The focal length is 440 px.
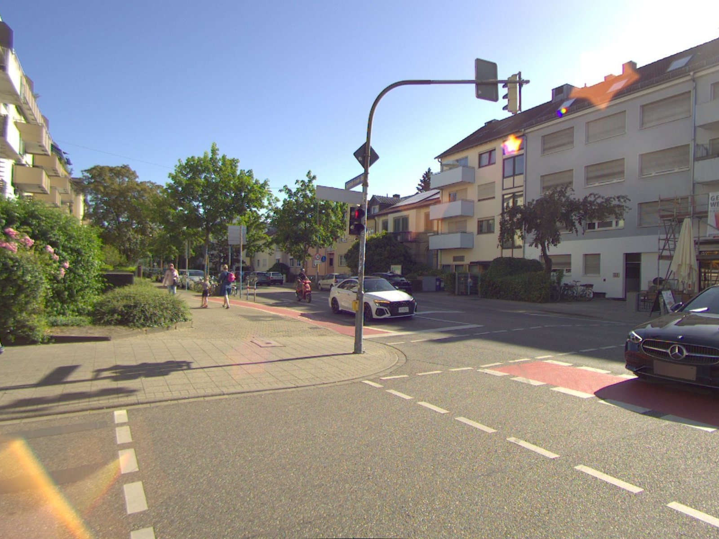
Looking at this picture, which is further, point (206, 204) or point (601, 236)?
point (206, 204)

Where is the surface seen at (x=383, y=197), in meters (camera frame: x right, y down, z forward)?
(2.87, -8.35, 53.60)

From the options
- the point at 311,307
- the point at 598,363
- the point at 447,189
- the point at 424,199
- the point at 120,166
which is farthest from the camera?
the point at 120,166

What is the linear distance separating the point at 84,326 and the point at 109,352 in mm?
2135

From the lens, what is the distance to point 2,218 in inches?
361

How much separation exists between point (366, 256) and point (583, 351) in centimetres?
3106

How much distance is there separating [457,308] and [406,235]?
1108 inches

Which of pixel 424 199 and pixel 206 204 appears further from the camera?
pixel 424 199

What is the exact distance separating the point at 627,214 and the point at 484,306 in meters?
13.5

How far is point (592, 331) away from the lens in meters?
11.4

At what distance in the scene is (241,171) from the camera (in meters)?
29.8

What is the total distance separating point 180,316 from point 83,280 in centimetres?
241

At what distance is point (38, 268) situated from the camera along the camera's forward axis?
8571 millimetres

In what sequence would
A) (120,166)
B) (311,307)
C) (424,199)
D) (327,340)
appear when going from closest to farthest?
(327,340)
(311,307)
(424,199)
(120,166)

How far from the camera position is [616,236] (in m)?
27.4

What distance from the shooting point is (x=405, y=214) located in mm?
46051

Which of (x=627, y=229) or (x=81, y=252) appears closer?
(x=81, y=252)

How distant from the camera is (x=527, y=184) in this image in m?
33.3

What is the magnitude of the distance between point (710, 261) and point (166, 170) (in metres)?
32.6

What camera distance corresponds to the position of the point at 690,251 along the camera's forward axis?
20.4 metres

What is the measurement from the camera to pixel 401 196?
5528cm

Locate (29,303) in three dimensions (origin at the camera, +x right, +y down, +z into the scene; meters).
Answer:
(-6.21, 0.61, 8.32)

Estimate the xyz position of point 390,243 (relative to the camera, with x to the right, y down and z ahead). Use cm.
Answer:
(281, -228, 4039)
